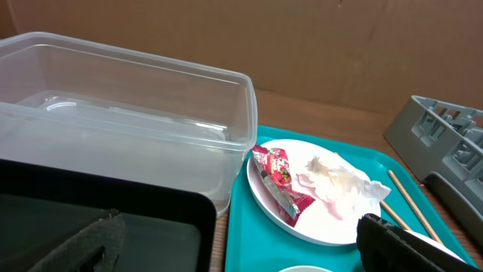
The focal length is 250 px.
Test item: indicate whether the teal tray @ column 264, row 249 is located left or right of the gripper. Right
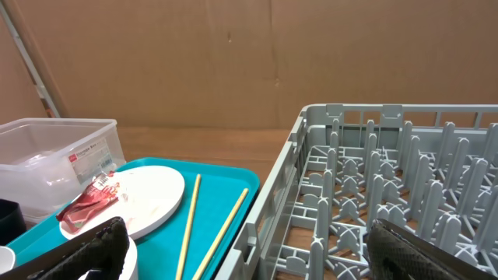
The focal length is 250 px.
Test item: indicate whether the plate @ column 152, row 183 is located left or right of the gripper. Left
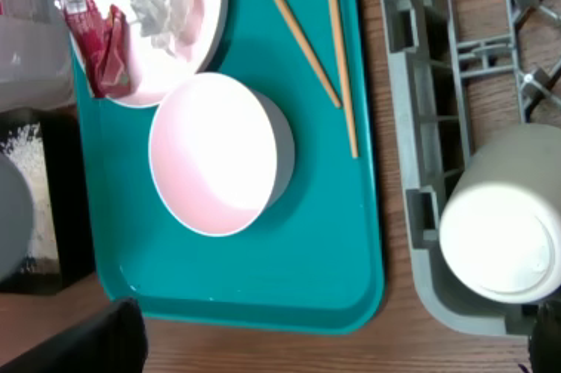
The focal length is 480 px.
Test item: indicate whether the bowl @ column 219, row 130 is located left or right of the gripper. Left
